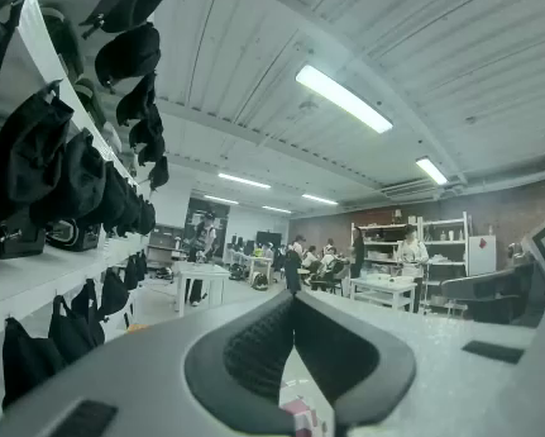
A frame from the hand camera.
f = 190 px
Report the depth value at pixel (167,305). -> 273.2 centimetres.
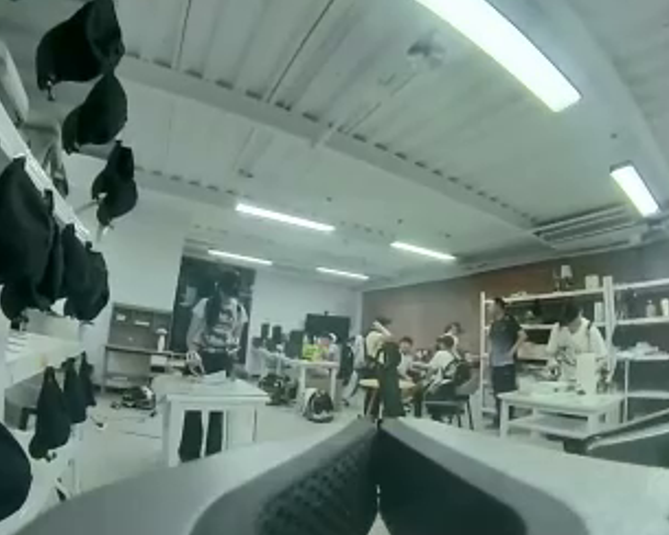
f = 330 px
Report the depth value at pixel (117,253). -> 405.3 centimetres.
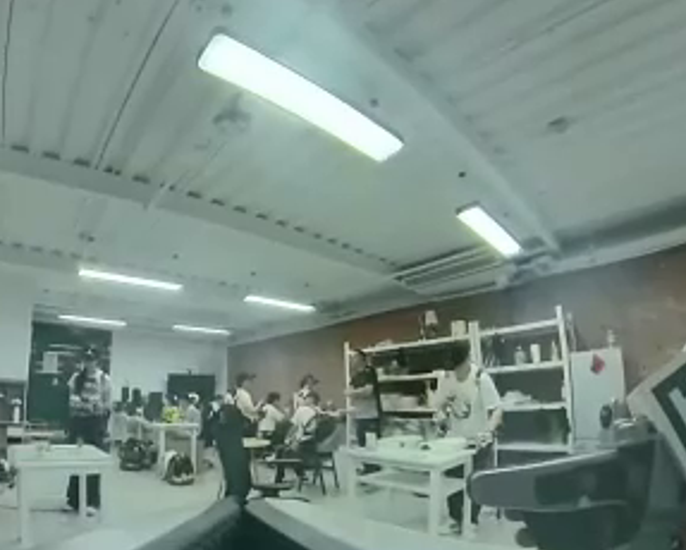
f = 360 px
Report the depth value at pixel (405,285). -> 497.2 centimetres.
